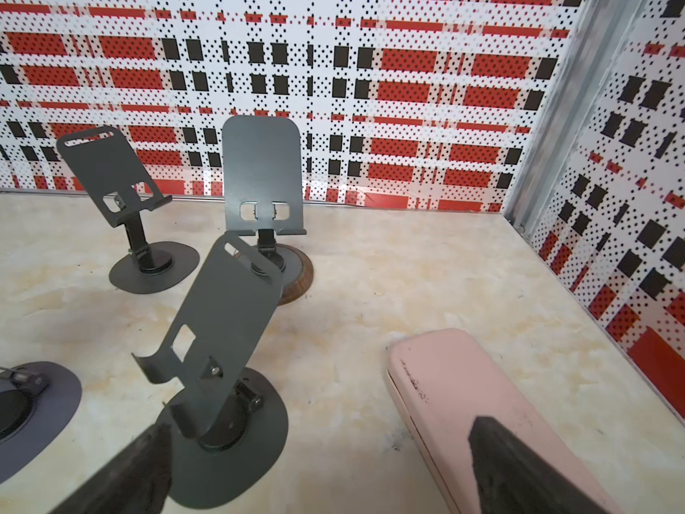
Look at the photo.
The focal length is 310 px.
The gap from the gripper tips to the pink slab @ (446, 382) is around 135 millimeters.
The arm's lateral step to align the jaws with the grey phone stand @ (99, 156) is 197 millimeters left.
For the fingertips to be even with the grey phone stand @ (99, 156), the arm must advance 232 millimeters.
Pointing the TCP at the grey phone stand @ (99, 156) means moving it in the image up.
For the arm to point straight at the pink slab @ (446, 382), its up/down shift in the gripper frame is 64 millimeters down.
